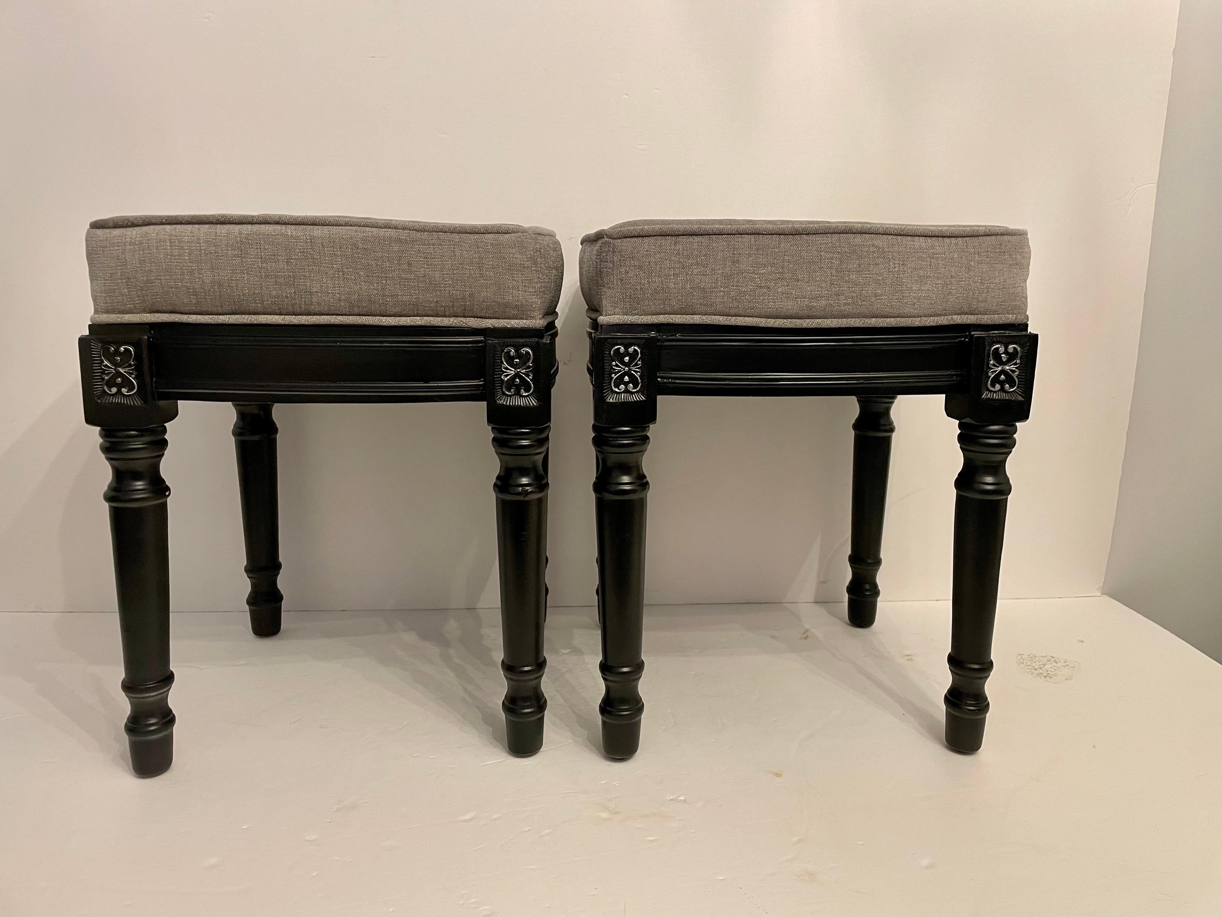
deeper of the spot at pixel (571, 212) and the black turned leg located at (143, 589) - The spot at pixel (571, 212)
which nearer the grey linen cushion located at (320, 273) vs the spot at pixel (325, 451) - The grey linen cushion located at (320, 273)
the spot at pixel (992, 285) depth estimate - 0.85 metres
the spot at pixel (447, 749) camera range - 0.91 metres
